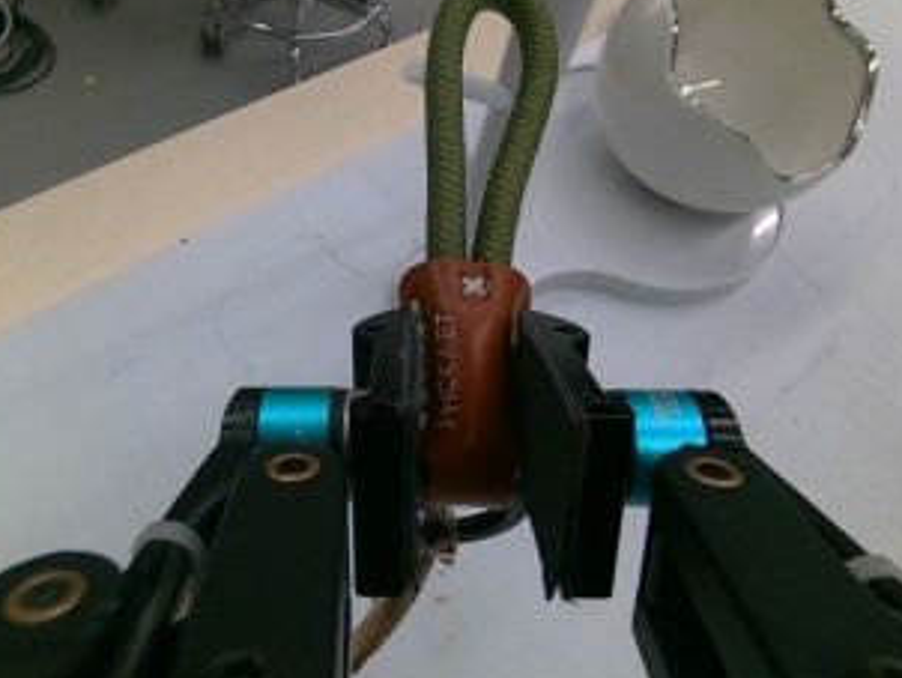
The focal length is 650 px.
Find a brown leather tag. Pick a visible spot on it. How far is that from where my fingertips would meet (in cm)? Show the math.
Where the fingertips would meet: pixel (462, 371), depth ≈ 11.2 cm
Brown leather tag: pixel (470, 297), depth ≈ 10.5 cm
Ahead = object depth - fingertip depth = 10.5 - 11.2 = -0.7 cm
Right of the fingertips ≈ 0.1 cm
Down from the fingertips ≈ -1.2 cm
Total distance = sqrt(ahead^2 + right^2 + down^2) = sqrt((-0.7)^2 + 0.1^2 + (-1.2)^2) = 1.4 cm
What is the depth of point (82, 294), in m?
0.305
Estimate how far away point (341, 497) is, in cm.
6.6
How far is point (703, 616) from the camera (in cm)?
6.1
